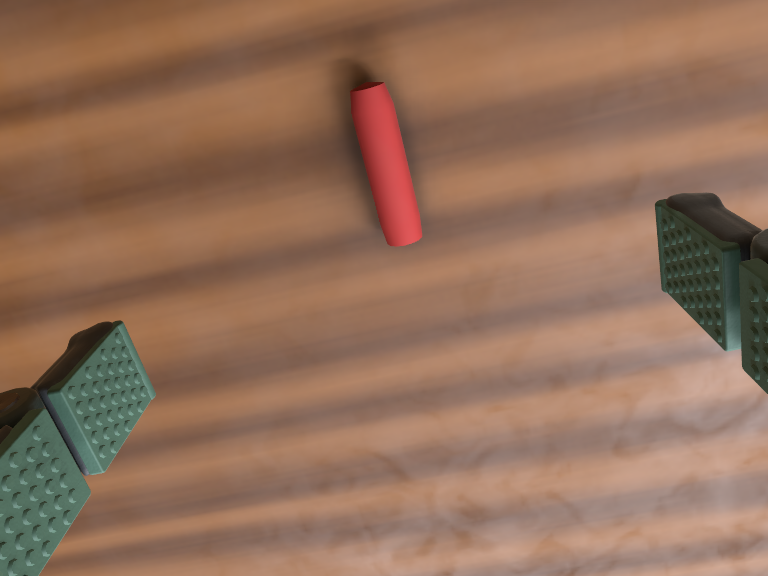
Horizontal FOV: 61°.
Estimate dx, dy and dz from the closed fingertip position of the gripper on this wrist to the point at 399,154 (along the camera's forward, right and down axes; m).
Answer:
(0.129, 0.006, -0.066)

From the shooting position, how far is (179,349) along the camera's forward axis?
363mm

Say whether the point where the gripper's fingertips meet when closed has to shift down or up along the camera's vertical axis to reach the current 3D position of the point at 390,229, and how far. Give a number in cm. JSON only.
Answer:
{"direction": "up", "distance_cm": 3.2}

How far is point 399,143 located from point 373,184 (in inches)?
0.89

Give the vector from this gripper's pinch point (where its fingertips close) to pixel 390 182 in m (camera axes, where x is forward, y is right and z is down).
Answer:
(0.132, 0.002, -0.053)

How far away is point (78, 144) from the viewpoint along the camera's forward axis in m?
0.317

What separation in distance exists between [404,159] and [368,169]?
0.017 meters

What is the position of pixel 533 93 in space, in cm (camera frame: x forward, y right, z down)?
(30.4, 7.0, -9.1)

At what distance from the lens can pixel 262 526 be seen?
0.415m

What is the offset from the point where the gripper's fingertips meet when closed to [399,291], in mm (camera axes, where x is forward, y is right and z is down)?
(176, 7, -2)

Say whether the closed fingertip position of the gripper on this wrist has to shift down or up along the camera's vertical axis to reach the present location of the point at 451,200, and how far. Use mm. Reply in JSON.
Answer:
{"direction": "up", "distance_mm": 48}

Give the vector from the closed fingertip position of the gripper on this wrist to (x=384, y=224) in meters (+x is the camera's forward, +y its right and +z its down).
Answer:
(0.144, -0.001, -0.035)

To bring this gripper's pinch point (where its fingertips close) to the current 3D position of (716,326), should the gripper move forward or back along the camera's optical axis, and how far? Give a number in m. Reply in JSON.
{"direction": "back", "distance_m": 0.032}

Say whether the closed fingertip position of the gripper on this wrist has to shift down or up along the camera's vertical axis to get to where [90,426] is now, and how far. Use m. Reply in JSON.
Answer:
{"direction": "down", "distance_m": 0.028}

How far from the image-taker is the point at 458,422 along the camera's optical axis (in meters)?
0.380

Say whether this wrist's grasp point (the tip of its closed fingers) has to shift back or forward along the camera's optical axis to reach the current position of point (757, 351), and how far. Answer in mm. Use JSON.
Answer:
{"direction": "back", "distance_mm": 49}

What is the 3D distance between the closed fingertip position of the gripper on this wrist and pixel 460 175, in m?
0.165

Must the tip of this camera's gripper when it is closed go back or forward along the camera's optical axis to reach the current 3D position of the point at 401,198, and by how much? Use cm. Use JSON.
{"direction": "forward", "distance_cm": 13.5}

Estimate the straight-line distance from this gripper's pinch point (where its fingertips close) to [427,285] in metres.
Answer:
0.176

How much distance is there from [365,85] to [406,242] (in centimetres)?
7.5
